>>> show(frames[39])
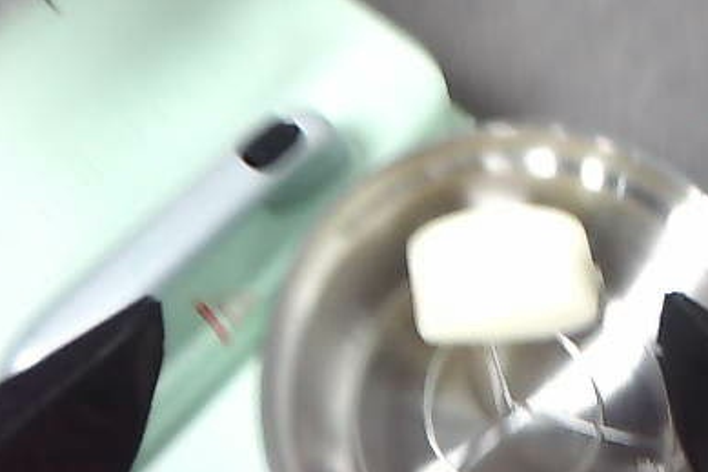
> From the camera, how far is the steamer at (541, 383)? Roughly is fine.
280 mm.
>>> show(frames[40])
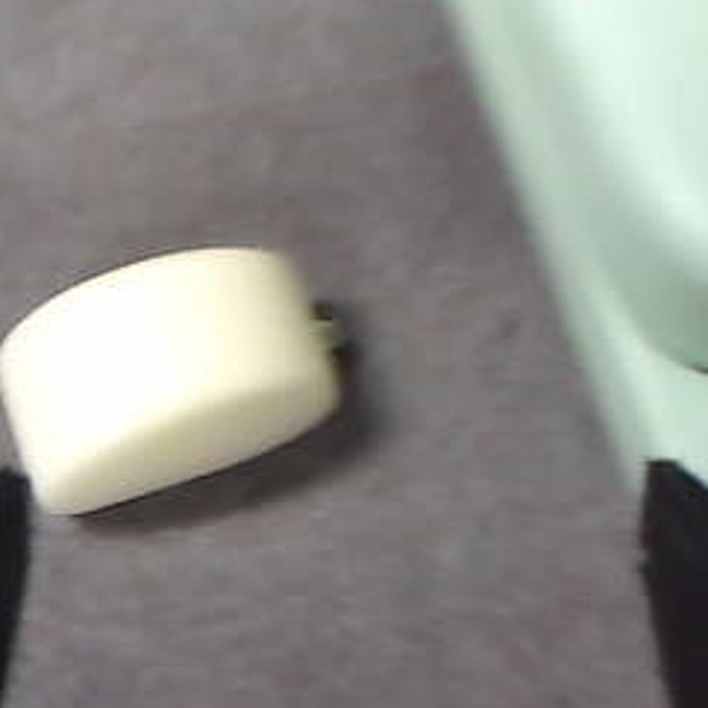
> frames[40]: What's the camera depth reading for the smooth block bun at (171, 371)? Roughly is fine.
243 mm.
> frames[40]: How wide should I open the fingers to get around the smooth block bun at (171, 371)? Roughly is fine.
44 mm.
